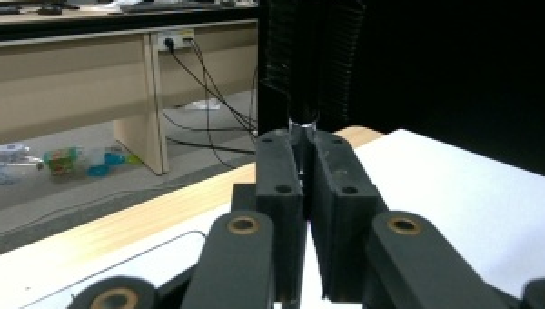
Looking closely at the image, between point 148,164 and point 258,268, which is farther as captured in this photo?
point 148,164

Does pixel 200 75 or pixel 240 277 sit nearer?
pixel 240 277

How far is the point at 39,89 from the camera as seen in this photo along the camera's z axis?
4.443 feet

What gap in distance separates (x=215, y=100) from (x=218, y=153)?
12.13 inches

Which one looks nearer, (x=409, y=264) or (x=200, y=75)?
(x=409, y=264)

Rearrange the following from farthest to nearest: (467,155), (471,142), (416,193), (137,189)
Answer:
(137,189), (471,142), (467,155), (416,193)

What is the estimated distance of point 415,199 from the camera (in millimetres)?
498

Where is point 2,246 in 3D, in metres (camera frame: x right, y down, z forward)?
(-0.931, 0.316, 1.353)

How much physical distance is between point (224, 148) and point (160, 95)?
1.686ft

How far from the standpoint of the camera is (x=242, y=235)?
72mm

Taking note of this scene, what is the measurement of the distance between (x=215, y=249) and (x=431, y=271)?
0.04 metres

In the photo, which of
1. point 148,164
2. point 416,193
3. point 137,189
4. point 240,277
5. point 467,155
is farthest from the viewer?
point 148,164

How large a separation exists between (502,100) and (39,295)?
1.16 m

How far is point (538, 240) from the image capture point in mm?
429

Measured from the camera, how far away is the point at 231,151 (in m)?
2.00

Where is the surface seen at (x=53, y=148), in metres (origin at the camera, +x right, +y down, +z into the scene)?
(-1.116, -0.033, 1.986)

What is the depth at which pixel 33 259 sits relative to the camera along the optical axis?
1.345ft

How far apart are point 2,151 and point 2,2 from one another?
81.4 centimetres

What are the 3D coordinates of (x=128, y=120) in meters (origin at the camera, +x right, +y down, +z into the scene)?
(-0.695, -0.162, 1.881)

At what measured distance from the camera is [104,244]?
431 millimetres

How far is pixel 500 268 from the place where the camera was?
0.39m

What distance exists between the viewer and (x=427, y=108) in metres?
1.26

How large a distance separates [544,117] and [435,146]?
61.1cm
